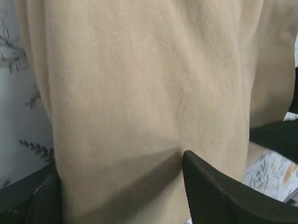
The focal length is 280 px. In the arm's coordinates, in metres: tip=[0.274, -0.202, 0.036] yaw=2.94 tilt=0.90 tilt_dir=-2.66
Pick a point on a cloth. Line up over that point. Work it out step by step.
Cloth: at (153, 54)
Spot straight below the gripper: (130, 155)
Offset right in the picture ≈ 0.005 m
Offset up in the picture ≈ 0.053 m
Picture right, in the arm's axes = (cos(yaw), sin(yaw)) = (cos(2.94), sin(2.94)) = (-0.980, 0.200)
Picture up, in the arm's axes = (-sin(yaw), cos(yaw)) = (-0.200, -0.980)
Move = offset right × picture right + offset up × picture up = 0.005 × (-0.980, 0.200) + 0.053 × (-0.200, -0.980) = (-0.015, -0.051) m
New position = tip + move = (0.274, -0.202) + (-0.015, -0.051) = (0.259, -0.253) m
Distance to move = √((-0.015)² + (-0.051)²) = 0.053 m
Lined up before the move (within 0.02 m)? 0.053 ≥ 0.02, so no
